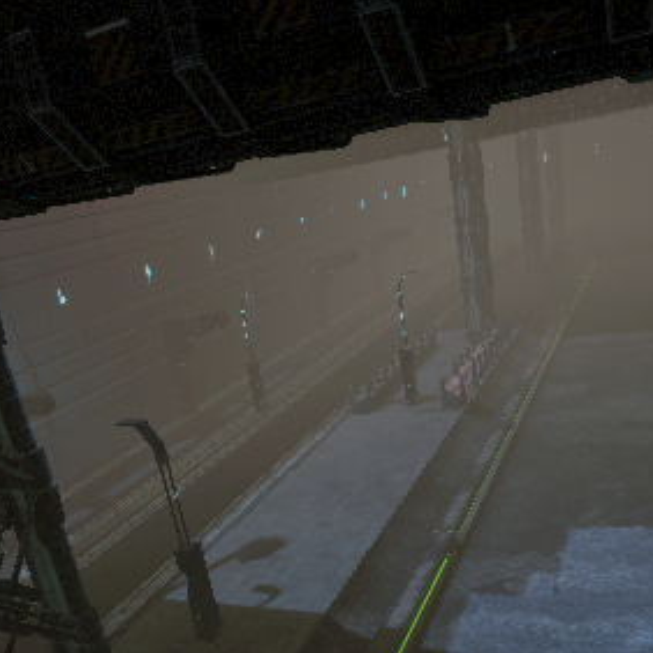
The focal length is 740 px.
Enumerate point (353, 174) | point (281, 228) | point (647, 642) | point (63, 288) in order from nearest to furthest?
1. point (647, 642)
2. point (63, 288)
3. point (281, 228)
4. point (353, 174)

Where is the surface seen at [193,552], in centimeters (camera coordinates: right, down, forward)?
(-310, 524, 1634)

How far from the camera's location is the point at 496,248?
78538mm

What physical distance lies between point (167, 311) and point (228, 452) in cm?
970

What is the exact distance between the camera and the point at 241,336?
43929mm

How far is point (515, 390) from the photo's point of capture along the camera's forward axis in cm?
3328

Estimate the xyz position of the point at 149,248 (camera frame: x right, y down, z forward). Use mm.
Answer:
(-8617, -3425, 36823)

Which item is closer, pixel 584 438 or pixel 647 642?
pixel 647 642

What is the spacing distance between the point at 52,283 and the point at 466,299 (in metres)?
21.7

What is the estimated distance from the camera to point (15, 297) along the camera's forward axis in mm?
28703

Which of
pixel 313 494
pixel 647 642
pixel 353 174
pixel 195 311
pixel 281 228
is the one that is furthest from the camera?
pixel 353 174

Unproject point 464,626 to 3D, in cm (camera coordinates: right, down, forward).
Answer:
(343, 750, 1754)

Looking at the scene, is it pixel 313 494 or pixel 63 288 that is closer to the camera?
pixel 313 494

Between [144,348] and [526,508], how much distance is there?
64.7 ft

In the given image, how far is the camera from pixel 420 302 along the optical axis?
187 feet

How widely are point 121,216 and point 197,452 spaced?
11.5 meters

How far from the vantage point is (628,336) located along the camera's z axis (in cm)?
4142

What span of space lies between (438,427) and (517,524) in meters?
7.22

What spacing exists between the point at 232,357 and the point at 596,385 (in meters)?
19.6

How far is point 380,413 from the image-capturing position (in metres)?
32.2

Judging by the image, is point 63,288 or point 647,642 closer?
point 647,642

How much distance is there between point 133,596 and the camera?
19581 millimetres

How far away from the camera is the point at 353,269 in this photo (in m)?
60.2
